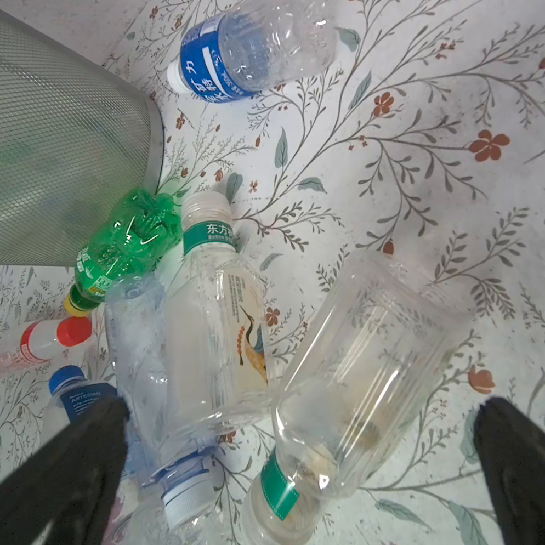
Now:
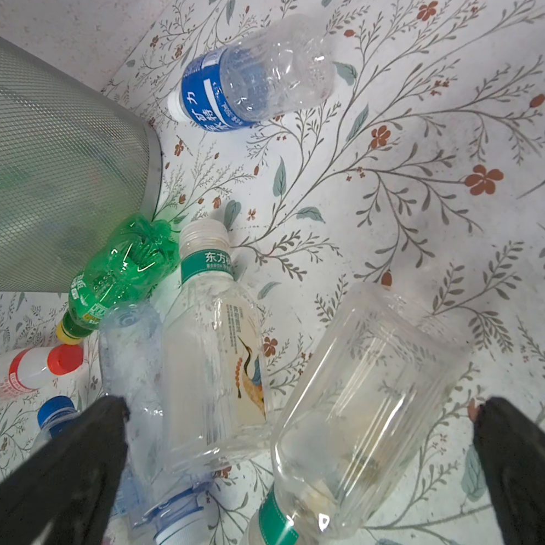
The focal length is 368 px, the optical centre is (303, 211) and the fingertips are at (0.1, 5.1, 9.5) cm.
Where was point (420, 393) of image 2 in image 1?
[419, 359]
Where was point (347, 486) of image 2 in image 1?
[345, 447]
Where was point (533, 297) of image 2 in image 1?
[537, 263]
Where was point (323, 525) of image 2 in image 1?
[323, 485]
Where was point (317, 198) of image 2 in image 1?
[319, 168]
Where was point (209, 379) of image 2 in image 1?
[212, 348]
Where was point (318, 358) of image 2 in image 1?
[317, 327]
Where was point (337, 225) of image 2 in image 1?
[339, 195]
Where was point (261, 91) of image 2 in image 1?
[261, 58]
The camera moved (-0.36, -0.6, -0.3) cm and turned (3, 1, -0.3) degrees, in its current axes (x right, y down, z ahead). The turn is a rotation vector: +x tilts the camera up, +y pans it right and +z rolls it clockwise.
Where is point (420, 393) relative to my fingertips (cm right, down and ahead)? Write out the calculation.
In image 1: (419, 359)
Lens distortion: small, but non-square pixels can throw off triangulation
Estimated depth ≈ 15.8 cm
Right of the camera ≈ 5.0 cm
Down from the camera ≈ 7.3 cm
From the fingertips = (right, down, depth) - fingertips = (5.0, 7.3, 15.8) - (0.1, 5.1, 9.5) = (4.9, 2.2, 6.3) cm
Is that point where the fingertips would close? no
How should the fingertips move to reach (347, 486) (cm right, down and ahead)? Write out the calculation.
In image 1: (345, 447)
Lens distortion: small, but non-square pixels can throw off triangulation
Estimated depth ≈ 16.2 cm
Right of the camera ≈ 1.9 cm
Down from the camera ≈ 11.3 cm
From the fingertips = (right, down, depth) - fingertips = (1.9, 11.3, 16.2) - (0.1, 5.1, 9.5) = (1.8, 6.2, 6.7) cm
Is that point where the fingertips would close? no
